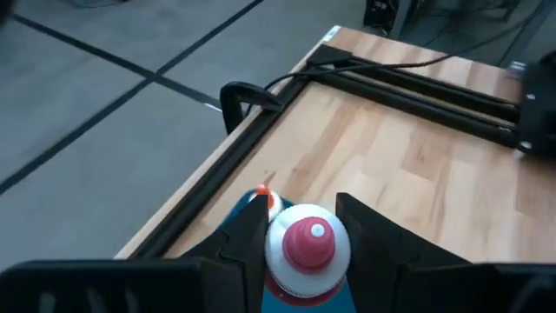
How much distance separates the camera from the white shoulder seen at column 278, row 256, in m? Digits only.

0.083

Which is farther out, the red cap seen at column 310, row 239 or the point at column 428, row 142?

point at column 428, row 142

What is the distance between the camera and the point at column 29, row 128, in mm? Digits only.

1553

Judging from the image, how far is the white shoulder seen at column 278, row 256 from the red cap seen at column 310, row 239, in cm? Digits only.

1.2

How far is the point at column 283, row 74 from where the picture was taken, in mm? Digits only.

1789

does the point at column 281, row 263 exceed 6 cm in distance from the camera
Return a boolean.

true

